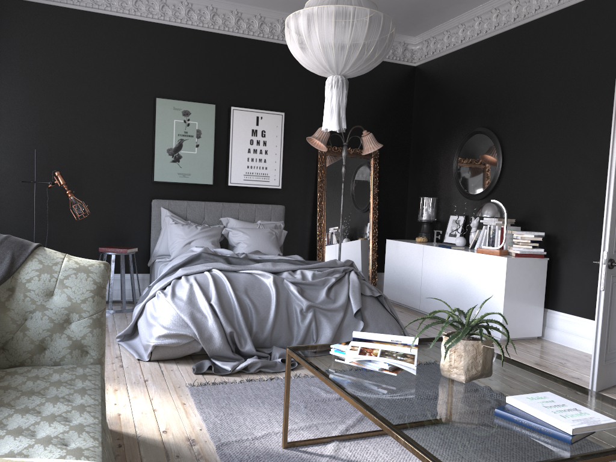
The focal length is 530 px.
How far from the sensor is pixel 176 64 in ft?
22.5

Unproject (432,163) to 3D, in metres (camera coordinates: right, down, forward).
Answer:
(1.81, -1.13, 7.76)

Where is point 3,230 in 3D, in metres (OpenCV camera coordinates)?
(-3.58, -0.14, 6.29)

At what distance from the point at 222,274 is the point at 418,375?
2.60m

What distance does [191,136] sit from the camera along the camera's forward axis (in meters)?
6.96

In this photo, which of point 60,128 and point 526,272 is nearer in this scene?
point 526,272

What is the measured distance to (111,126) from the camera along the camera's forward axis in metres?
6.63

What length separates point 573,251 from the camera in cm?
547

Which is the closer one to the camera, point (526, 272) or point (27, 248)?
point (27, 248)

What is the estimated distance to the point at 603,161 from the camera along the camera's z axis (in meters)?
5.17

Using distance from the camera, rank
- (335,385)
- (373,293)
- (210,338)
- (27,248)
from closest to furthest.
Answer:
1. (335,385)
2. (27,248)
3. (210,338)
4. (373,293)

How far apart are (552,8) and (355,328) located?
13.3ft

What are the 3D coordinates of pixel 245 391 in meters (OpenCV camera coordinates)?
(-0.44, 1.04, 3.72)

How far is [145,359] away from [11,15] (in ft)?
14.8

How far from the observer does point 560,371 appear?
459cm

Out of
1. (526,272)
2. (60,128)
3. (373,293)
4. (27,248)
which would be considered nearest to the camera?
(27,248)

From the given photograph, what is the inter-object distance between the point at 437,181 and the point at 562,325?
2.82 metres

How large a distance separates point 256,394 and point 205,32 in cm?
513

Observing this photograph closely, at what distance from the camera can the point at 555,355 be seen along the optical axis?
5089mm

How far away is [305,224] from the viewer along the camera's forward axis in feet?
25.3

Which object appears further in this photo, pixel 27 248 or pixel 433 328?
pixel 433 328

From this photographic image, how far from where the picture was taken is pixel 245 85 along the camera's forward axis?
285 inches

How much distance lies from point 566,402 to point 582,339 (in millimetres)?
3734
